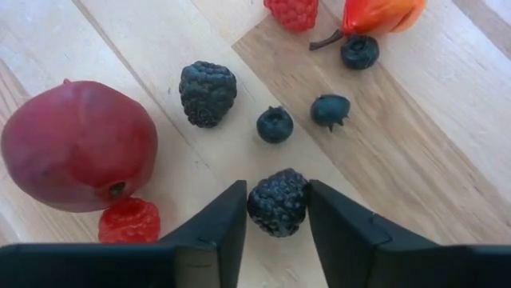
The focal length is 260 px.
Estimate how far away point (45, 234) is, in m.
0.116
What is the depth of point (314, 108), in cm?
10.6
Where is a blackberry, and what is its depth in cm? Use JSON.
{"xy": [278, 202], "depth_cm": 9.6}
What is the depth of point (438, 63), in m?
0.114
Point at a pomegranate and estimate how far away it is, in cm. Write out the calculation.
Location: (78, 156)
Edge pixels: (49, 89), (112, 203)
Size in pixels = sqrt((112 - 49)^2 + (203 - 89)^2) = 130 px
Actual size ≈ 4.2 cm
Depth = focal length * actual size / size in pixels = 260 * 4.2 / 130 = 8.4 cm
